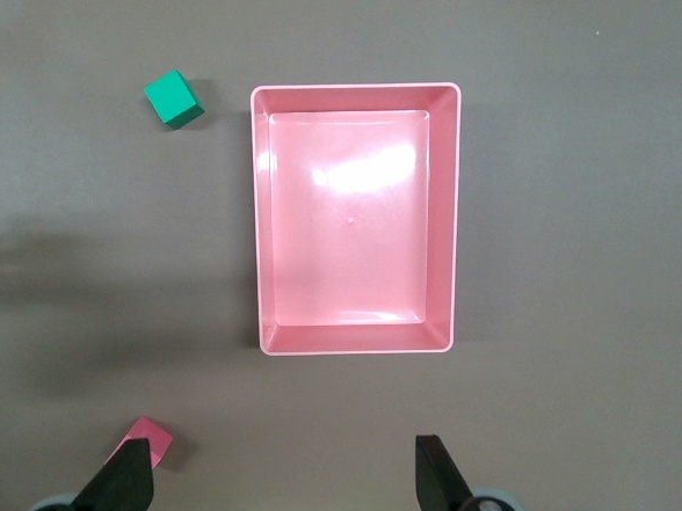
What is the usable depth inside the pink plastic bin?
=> 9 centimeters.
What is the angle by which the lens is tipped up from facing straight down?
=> 8°.
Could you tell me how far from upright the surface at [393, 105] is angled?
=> 8°.
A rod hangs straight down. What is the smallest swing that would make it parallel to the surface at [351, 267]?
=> 90°.
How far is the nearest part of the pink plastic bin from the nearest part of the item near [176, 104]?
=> 7 centimeters.
